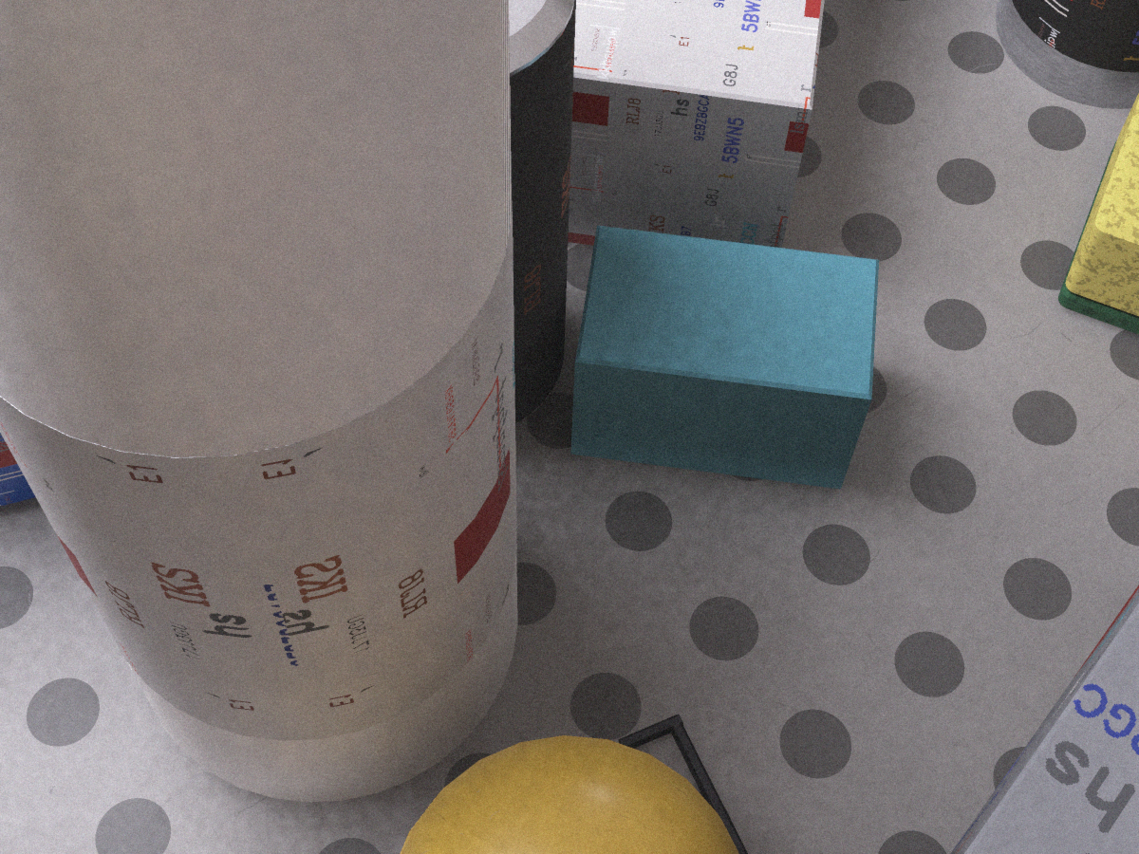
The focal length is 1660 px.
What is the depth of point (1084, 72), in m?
0.46
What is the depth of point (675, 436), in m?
0.39
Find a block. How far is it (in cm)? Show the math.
Pixel: (724, 357)
Endpoints: (579, 339), (872, 376)
Size in the image = √((872 - 579)² + (376 - 339)²) = 295 px
Actual size ≈ 6.6 cm
Distance = focal length · actual size / size in the image = 1660 · 6.6 / 295 = 37.1 cm
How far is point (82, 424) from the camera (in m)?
0.23
